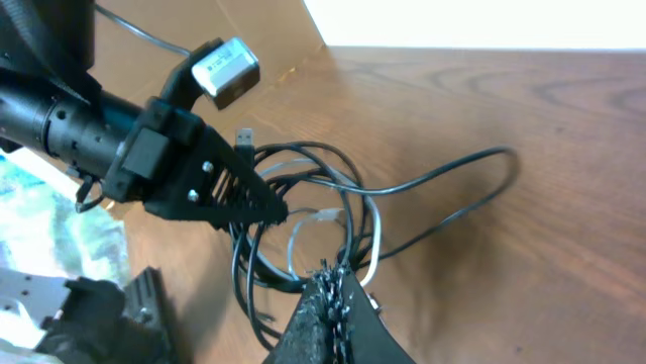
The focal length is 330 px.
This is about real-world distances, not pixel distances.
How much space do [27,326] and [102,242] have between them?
649mm

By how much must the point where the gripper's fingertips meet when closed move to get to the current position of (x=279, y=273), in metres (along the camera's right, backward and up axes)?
(-0.030, -0.144, -0.033)

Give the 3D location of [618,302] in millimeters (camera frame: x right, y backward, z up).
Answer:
(249, -271, -102)

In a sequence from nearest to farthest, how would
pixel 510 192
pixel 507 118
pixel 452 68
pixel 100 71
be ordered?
pixel 510 192 → pixel 507 118 → pixel 452 68 → pixel 100 71

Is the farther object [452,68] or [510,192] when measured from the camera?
[452,68]

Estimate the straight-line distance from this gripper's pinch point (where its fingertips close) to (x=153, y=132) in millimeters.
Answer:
146

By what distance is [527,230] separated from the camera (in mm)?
347

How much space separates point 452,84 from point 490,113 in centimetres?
12.0

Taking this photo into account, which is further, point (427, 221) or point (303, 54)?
point (303, 54)

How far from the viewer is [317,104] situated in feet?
2.60

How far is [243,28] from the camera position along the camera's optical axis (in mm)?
909

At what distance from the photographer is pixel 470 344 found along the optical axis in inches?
11.90

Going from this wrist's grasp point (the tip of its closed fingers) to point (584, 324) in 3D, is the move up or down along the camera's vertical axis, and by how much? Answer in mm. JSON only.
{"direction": "down", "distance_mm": 86}

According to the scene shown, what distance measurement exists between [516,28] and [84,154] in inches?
25.24

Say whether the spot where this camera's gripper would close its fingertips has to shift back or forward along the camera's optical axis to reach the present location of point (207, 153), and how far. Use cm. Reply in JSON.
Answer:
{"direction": "forward", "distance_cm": 11.6}

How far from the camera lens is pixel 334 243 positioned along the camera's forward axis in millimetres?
467

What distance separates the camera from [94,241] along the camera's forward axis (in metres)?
0.90

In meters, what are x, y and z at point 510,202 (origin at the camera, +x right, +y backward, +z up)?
(0.221, -0.378, -0.026)

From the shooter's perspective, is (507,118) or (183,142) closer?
(183,142)

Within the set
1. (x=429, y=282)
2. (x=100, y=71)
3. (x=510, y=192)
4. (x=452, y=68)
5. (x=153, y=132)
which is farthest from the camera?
(x=100, y=71)

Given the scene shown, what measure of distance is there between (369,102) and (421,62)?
0.466ft

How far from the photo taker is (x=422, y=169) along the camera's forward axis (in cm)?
48.1

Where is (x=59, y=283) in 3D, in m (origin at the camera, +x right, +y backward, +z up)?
(-0.302, -0.375, -0.120)

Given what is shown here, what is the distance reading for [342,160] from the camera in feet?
1.93

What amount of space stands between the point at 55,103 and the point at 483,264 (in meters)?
0.39

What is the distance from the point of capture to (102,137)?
0.20 m

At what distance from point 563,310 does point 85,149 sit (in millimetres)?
392
